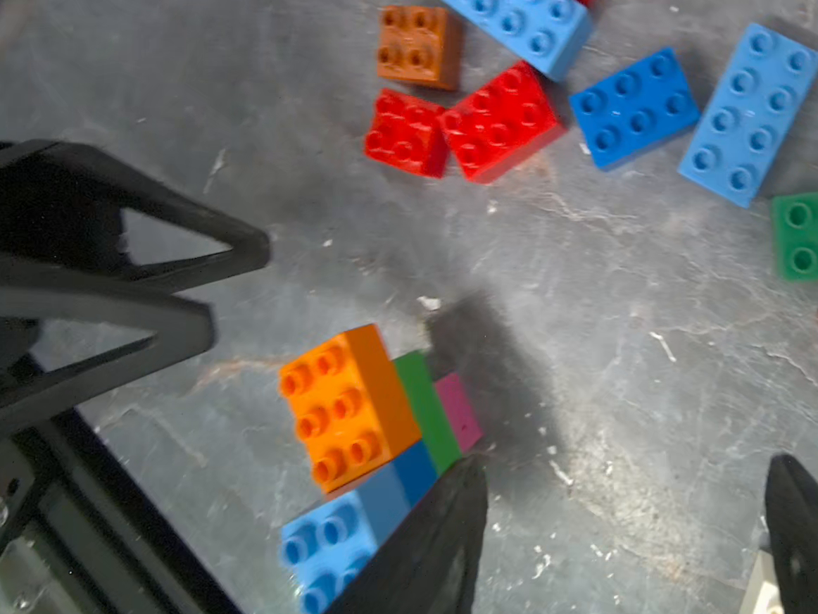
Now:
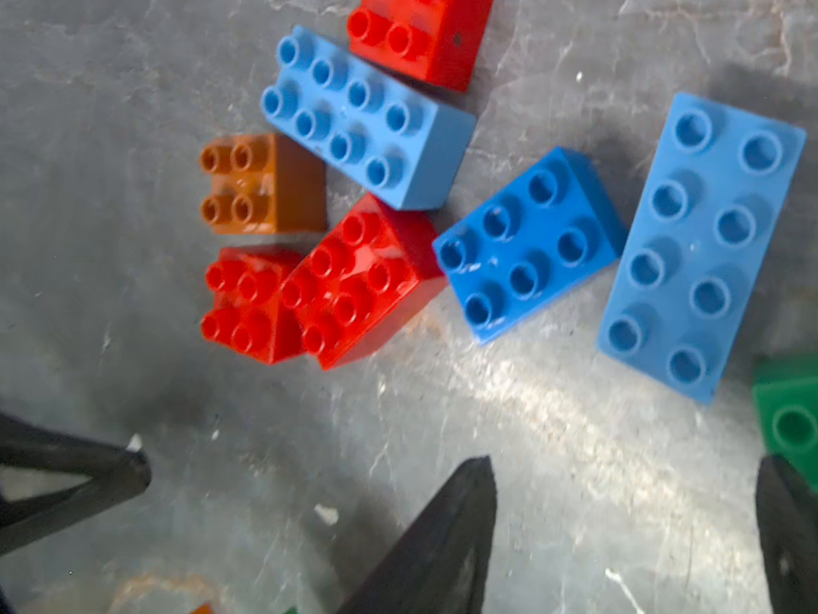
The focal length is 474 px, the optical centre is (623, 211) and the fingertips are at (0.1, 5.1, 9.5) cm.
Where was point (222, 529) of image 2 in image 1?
[324, 317]
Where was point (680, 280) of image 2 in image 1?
[741, 130]
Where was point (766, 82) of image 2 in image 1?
[796, 30]
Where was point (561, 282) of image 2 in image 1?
[662, 127]
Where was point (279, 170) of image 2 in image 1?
[443, 36]
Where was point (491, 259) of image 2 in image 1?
[614, 110]
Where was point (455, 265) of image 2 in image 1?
[588, 111]
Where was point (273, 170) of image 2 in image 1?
[440, 35]
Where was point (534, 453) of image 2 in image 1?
[609, 256]
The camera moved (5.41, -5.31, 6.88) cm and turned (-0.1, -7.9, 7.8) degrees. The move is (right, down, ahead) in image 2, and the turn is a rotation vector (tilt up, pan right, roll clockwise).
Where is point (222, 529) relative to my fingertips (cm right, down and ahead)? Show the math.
Same point in image 1: (324, 317)
Lens distortion: small
With the camera's turn undone = (324, 317) rotated by (0.1, 7.9, -7.8) degrees = (424, 341)
Disparity in x = 424 - 222 = 202 px
Pixels from centre = 424 - 623 = -199 px
Depth = (focal length * move right - pixels from centre * move ahead) / disparity = (474 * 5.41 - (-199) * 6.88) / 202 = (2564.34 - (-1369.12)) / 202 = 3933.46 / 202 = 19.5 cm
Right of the camera ≈ -16.6 cm
Down from the camera ≈ 12.2 cm
From the fingertips = (right, down, depth) - fingertips = (-16.6, 12.2, 19.5) - (0.1, 5.1, 9.5) = (-16.7, 7.1, 10.0) cm
Between the fingers? no
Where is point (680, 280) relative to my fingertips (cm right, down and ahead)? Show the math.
Same point in image 1: (741, 130)
Lens distortion: small, but non-square pixels can throw off triangulation
Depth ≈ 11.3 cm
Right of the camera ≈ 1.4 cm
Down from the camera ≈ 1.5 cm
From the fingertips = (right, down, depth) - fingertips = (1.4, 1.5, 11.3) - (0.1, 5.1, 9.5) = (1.3, -3.6, 1.8) cm
Between the fingers? no
